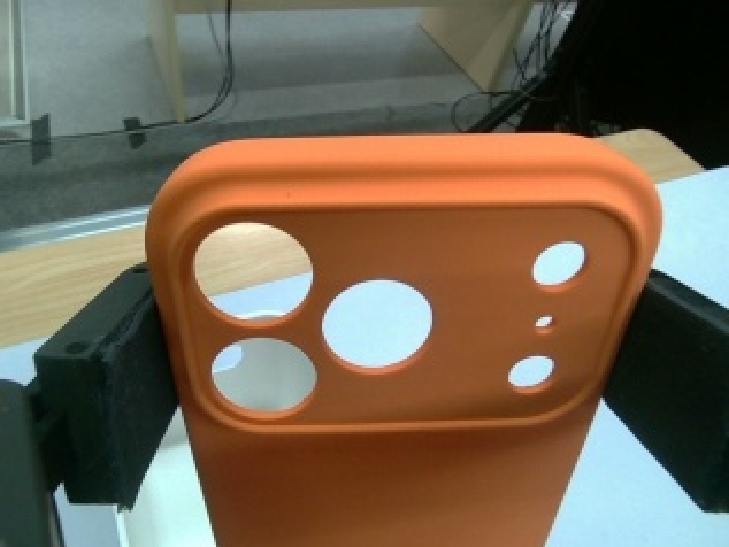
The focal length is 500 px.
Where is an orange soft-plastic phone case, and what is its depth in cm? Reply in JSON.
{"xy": [419, 456], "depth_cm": 8.3}
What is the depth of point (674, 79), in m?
1.221
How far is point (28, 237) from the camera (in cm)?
121.7
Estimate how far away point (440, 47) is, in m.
2.097
